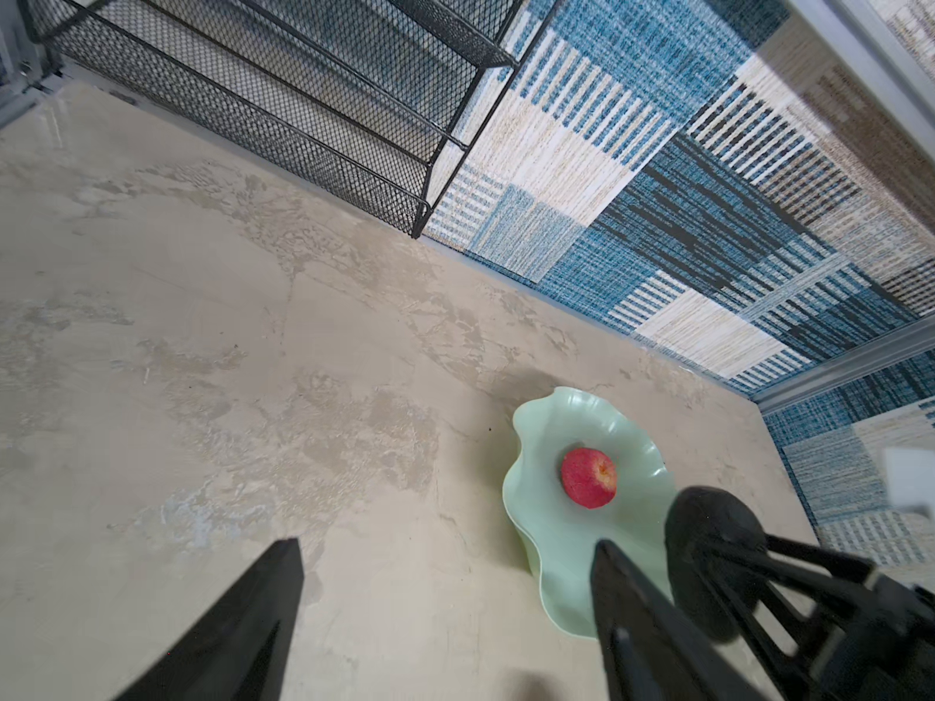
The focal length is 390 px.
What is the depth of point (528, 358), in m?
0.51
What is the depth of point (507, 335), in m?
0.51
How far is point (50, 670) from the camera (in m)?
0.20
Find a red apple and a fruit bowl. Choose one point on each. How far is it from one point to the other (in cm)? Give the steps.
Red apple: at (587, 466), depth ≈ 39.8 cm
Fruit bowl: at (572, 420), depth ≈ 42.7 cm
Offset across the image ≈ 3.9 cm
Depth offset = 42.7 - 39.8 = 2.9 cm
Straight-line distance = sqrt(offset across the image^2 + depth offset^2) = sqrt(3.9^2 + 2.9^2) = 4.9 cm
